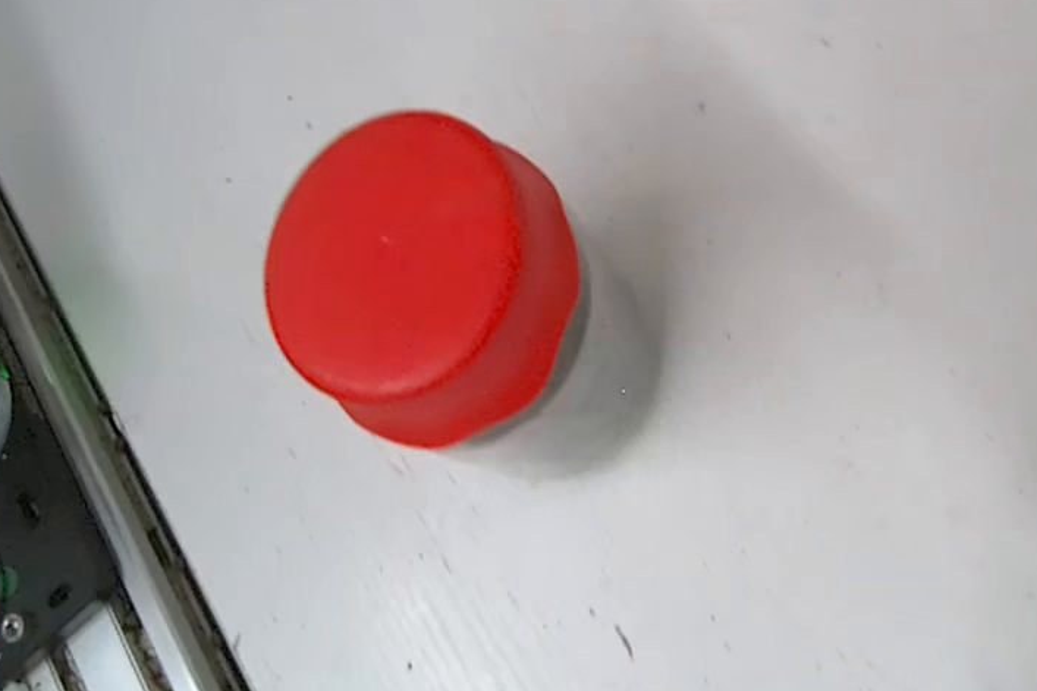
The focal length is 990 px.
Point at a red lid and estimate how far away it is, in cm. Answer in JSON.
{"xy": [424, 242], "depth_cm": 21.8}
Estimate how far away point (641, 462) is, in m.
0.327
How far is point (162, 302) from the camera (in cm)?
39.2
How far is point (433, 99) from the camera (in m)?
0.382
